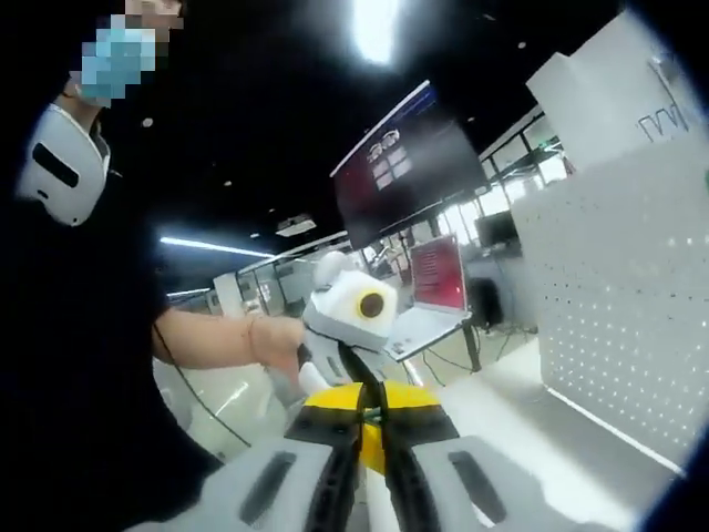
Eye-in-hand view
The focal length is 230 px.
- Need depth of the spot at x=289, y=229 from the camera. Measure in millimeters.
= 4736
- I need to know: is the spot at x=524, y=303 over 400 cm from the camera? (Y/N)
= N
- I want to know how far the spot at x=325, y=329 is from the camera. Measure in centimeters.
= 19.8
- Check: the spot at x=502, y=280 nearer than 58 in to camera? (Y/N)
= N
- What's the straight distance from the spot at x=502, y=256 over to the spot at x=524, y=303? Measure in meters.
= 0.561
